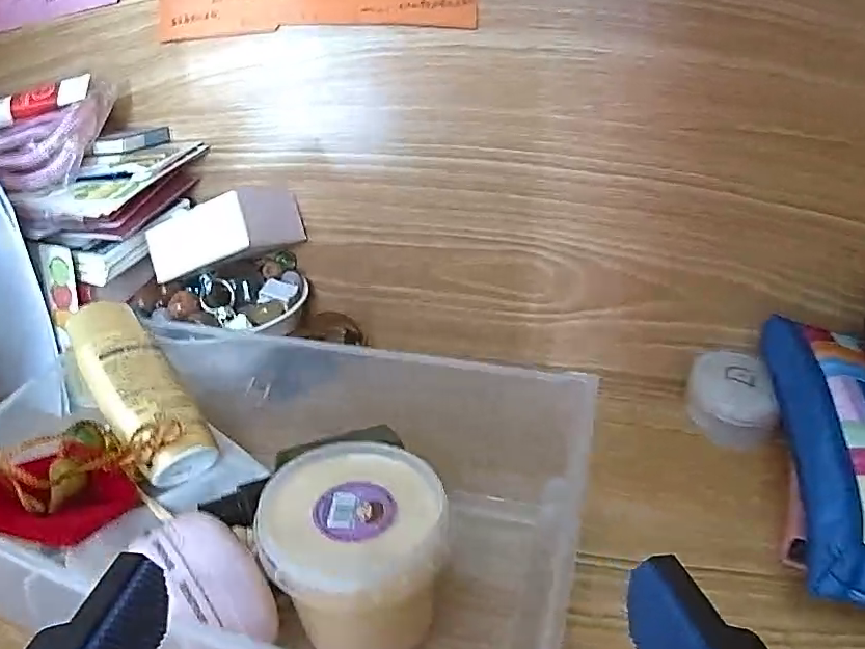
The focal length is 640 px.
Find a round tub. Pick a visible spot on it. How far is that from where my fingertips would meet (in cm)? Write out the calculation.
Where the fingertips would meet: at (398, 574), depth ≈ 12.9 cm
Round tub: at (353, 537), depth ≈ 20.9 cm
Forward = object depth - fingertip depth = 20.9 - 12.9 = 8.0 cm
Right of the fingertips ≈ -1.4 cm
Down from the fingertips ≈ 1.0 cm
Total distance = √(forward² + right² + down²) = √(8.0² + (-1.4)² + 1.0²) = 8.2 cm
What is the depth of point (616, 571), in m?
0.273
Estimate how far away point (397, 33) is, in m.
0.325
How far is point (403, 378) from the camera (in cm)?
28.9
